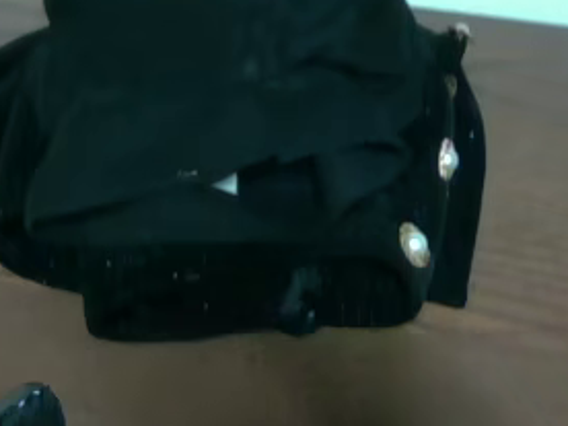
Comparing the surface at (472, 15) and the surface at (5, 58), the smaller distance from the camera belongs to the surface at (5, 58).
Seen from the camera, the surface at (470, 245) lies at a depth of 40 centimeters.
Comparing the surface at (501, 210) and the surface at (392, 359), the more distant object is the surface at (501, 210).
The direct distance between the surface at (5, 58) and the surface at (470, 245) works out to 35 centimeters.
